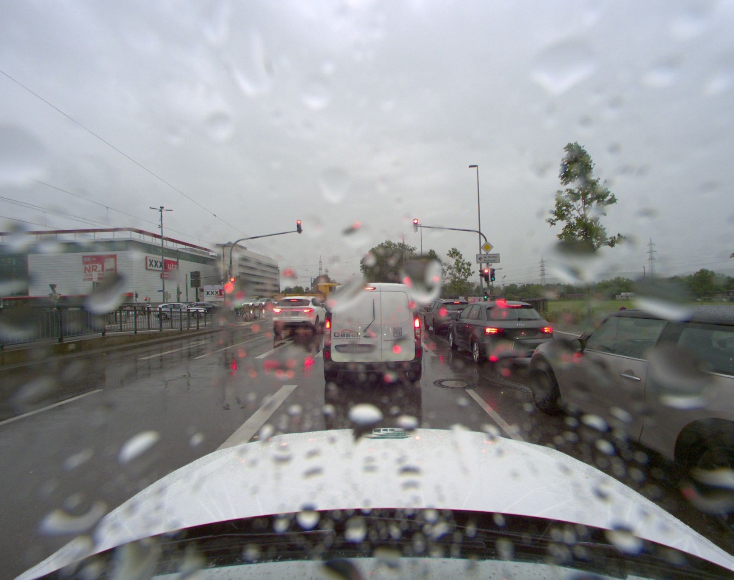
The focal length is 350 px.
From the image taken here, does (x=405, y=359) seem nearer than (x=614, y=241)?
Yes

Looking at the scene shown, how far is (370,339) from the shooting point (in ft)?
19.2

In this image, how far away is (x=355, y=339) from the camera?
587 cm

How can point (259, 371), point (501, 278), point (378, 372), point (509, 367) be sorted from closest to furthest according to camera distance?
point (378, 372) → point (509, 367) → point (259, 371) → point (501, 278)

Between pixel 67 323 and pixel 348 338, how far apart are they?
8.75 meters

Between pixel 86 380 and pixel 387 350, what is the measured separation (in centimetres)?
942

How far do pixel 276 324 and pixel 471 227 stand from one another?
14712 mm

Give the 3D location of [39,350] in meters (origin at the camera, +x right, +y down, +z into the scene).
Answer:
(-8.01, 1.47, 8.77)

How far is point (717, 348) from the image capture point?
2.70m

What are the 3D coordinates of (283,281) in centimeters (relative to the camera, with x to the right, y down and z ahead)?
(-340, -36, 1444)

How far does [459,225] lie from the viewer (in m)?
23.2

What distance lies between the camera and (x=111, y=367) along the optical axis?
11100mm

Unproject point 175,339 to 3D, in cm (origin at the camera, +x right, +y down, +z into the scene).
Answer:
(-736, 190, 1367)

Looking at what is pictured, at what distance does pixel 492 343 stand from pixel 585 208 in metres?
13.0

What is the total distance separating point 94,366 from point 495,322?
1117 centimetres

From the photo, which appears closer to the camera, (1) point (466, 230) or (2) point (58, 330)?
(2) point (58, 330)

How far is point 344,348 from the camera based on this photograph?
19.5 feet

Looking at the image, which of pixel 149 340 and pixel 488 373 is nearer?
pixel 488 373

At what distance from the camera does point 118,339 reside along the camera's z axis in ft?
37.3

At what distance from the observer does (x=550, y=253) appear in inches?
844

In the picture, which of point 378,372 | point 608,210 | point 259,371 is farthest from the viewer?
point 608,210

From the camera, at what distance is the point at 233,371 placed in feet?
75.6

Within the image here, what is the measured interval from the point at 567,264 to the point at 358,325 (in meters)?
19.9
